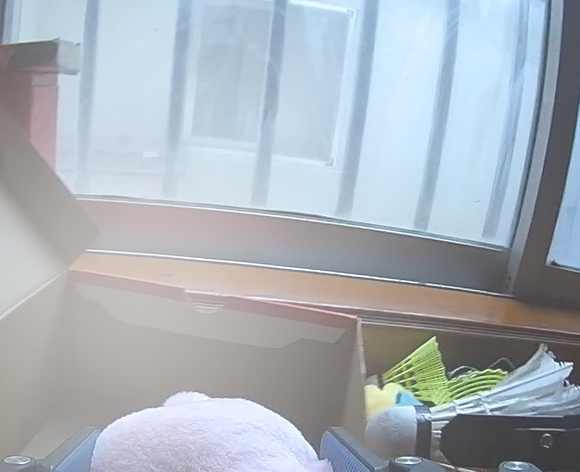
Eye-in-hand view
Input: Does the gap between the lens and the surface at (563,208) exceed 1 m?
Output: No
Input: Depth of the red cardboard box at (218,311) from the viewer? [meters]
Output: 0.374 m
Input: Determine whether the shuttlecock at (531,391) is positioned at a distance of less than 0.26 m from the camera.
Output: Yes
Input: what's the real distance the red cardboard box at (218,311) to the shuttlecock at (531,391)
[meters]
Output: 0.250 m
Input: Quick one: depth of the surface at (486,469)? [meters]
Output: 0.153 m
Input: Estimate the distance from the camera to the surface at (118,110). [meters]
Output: 0.603 m
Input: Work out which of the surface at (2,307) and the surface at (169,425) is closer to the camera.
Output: The surface at (169,425)
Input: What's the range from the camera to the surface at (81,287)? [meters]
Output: 0.378 m
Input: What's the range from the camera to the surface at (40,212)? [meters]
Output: 0.370 m
